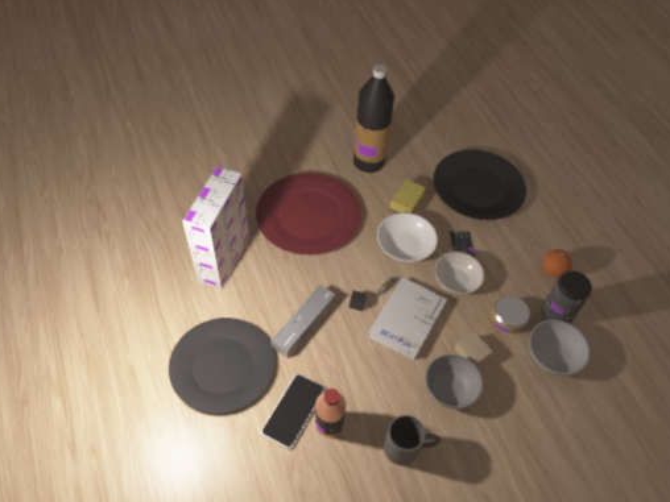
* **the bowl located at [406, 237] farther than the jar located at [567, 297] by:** 0.22 m
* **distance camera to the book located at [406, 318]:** 1.43 m
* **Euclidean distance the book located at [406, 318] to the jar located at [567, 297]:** 0.35 m
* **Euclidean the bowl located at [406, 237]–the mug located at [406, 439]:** 0.51 m
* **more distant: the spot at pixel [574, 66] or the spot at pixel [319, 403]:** the spot at pixel [574, 66]
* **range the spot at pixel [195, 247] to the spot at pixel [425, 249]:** 0.55 m
